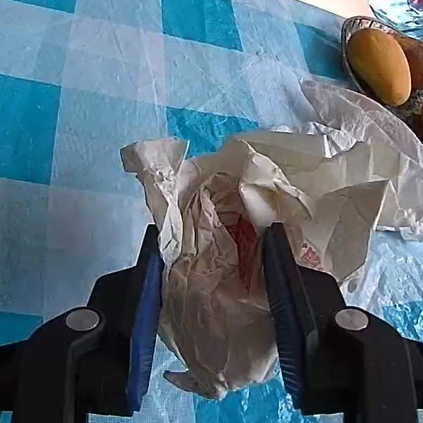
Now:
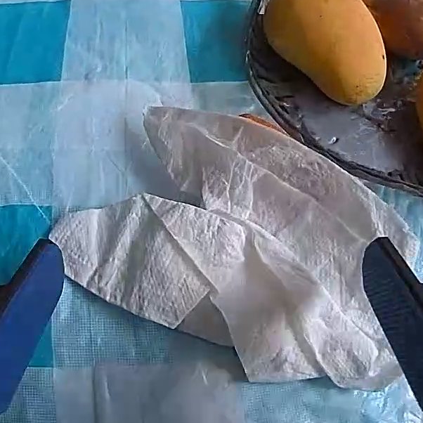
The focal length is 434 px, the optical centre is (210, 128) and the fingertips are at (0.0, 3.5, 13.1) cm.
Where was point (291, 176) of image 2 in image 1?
[383, 126]
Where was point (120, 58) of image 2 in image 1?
[272, 49]
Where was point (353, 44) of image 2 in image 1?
[400, 73]
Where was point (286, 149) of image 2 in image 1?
[382, 112]
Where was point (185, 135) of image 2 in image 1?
[330, 97]
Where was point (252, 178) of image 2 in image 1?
[366, 124]
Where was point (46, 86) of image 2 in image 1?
[235, 53]
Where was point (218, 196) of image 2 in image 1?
[348, 130]
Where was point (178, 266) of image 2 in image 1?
[338, 157]
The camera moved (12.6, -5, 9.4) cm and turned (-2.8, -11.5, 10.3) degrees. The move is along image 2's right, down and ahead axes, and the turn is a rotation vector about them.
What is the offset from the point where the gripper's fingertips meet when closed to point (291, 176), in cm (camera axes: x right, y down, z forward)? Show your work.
Same point in image 1: (383, 126)
Lens distortion: too large to triangulate
Depth ≈ 13.9 cm
Right of the camera = (x - centre x) · depth / focal length = (291 - 210) · 13.9 / 434 = 2.6 cm
Down from the camera = (y - centre y) · depth / focal length = (176 - 128) · 13.9 / 434 = 1.5 cm
From the fingertips = (right, down, depth) - fingertips = (2.6, 1.5, 13.9) - (0.0, 3.5, 13.1) = (2.6, -2.0, 0.8) cm
If I closed now, would that point be between the fingertips? maybe
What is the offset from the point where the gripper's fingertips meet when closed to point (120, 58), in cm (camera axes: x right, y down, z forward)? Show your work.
Same point in image 1: (272, 49)
Lens distortion: small
Corrected for the turn = (272, 49) rotated by (2.8, 11.5, -10.3) degrees = (347, 4)
Parallax in x = 347 - 120 = 227 px
Pixels from centre = 347 - 210 = 137 px
Depth = (focal length · move right - pixels from centre · move ahead) / parallax = (434 · 12.6 - 137 · 9.4) / 227 = (5468.4 - 1287.8) / 227 = 4180.6 / 227 = 18.4 cm
Right of the camera = (x - centre x) · depth / focal length = (120 - 210) · 18.4 / 434 = -3.8 cm
Down from the camera = (y - centre y) · depth / focal length = (58 - 128) · 18.4 / 434 = -3.0 cm
From the fingertips = (right, down, depth) - fingertips = (-3.8, -3.0, 18.4) - (0.0, 3.5, 13.1) = (-3.8, -6.5, 5.3) cm
If I closed now, would that point be between the fingertips? no
